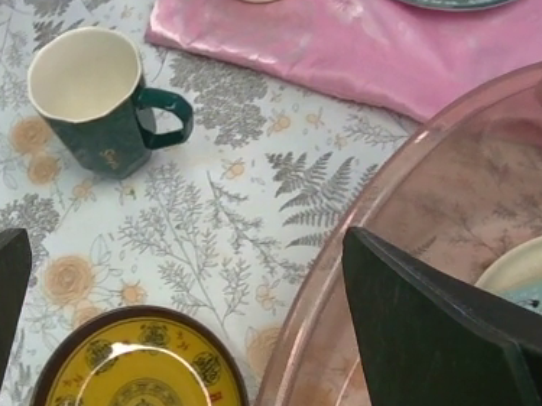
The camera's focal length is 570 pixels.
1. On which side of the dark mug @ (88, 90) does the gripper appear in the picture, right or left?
right
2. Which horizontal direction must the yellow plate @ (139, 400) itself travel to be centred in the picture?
right
